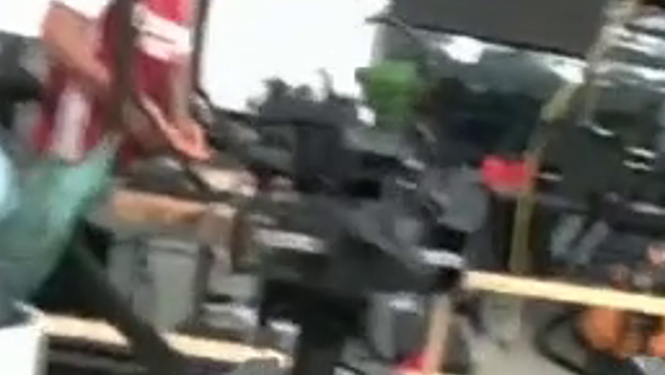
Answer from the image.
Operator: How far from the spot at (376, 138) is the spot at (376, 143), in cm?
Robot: ~0.4 centimetres
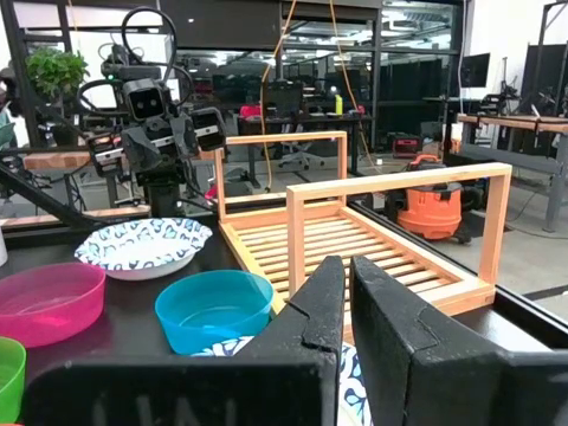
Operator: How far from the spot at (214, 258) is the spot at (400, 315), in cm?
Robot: ~55.6 centimetres
